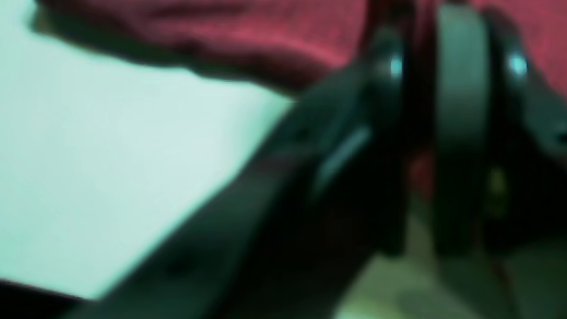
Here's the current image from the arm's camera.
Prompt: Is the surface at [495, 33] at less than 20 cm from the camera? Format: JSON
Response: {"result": true}

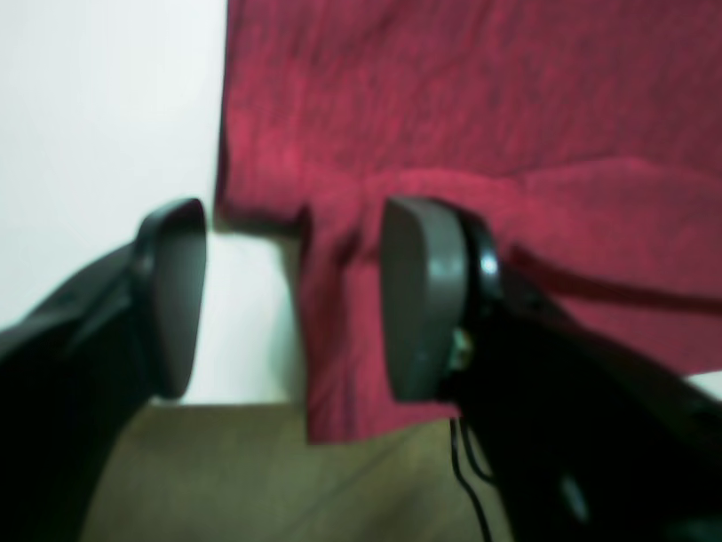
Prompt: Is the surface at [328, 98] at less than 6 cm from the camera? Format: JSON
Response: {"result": false}

